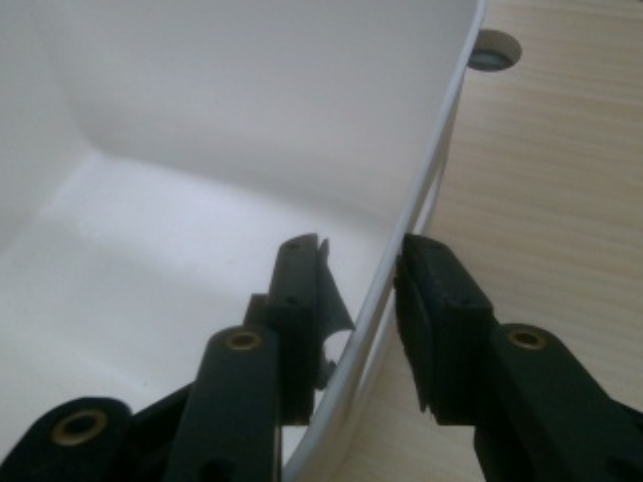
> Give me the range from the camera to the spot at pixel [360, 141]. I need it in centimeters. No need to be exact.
It's roughly 24 centimeters from the lens.
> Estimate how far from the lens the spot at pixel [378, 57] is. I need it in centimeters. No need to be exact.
About 21 centimeters.
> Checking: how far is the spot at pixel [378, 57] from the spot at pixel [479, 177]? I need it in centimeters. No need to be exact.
Somewhere around 11 centimeters.
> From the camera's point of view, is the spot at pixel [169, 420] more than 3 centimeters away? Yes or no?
yes
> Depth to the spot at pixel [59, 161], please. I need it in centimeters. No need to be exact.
About 28 centimeters.
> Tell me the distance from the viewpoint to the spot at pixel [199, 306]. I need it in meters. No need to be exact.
Its depth is about 0.24 meters.
